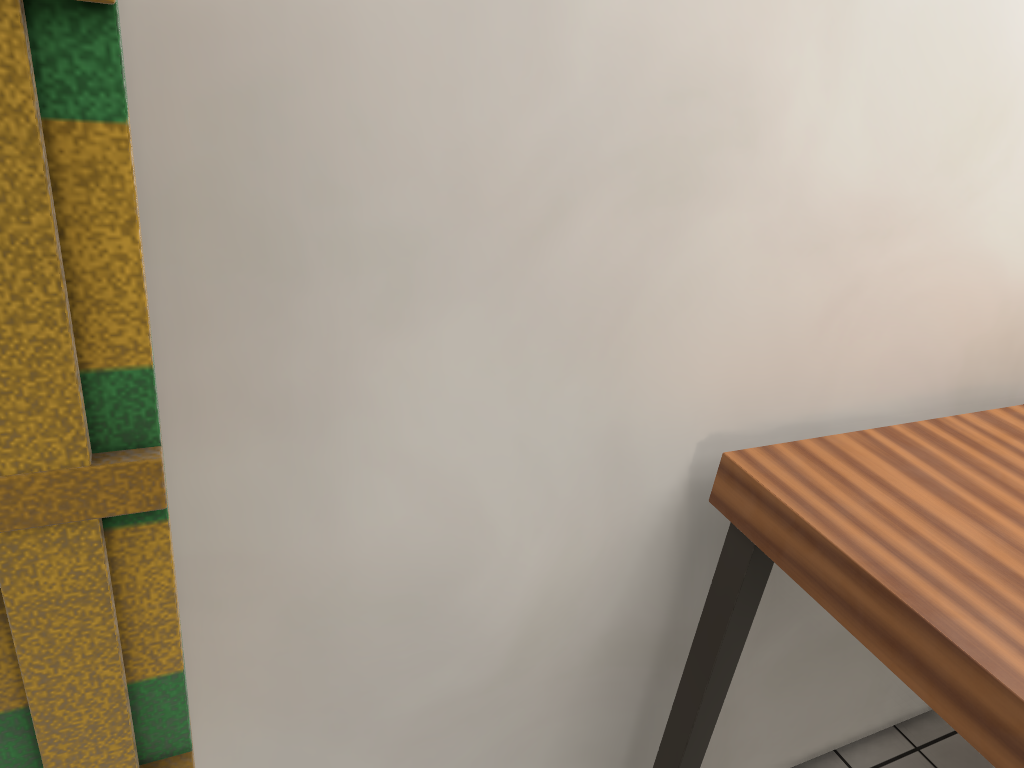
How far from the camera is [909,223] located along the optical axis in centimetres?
88.6

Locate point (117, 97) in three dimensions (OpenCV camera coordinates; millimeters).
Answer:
(-207, -150, 388)

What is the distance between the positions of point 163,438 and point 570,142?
431mm

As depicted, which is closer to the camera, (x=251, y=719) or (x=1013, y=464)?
(x=251, y=719)

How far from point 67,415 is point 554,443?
485 mm

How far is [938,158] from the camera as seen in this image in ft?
2.807

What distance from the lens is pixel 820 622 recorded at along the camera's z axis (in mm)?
1252

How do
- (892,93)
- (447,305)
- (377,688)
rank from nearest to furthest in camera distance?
(447,305)
(892,93)
(377,688)

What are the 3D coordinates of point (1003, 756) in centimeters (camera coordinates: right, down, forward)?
(39.0, 29.5, 58.7)

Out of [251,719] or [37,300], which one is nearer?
[37,300]

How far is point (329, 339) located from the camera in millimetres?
642

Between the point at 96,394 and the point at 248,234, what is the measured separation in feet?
0.587

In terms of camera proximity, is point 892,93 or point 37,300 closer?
point 37,300

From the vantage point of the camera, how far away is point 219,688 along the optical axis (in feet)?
2.525

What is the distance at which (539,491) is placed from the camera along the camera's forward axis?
833 millimetres

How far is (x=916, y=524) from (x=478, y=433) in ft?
1.527

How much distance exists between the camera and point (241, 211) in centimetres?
56.4

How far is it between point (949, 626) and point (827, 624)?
68.3 centimetres

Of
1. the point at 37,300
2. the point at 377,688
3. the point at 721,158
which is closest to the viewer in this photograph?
the point at 37,300

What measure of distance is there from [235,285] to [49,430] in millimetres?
191

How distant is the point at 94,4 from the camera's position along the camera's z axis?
366 millimetres

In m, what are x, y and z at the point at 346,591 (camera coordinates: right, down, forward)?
(-0.175, 0.219, 0.781)

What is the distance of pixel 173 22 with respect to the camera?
1.613ft
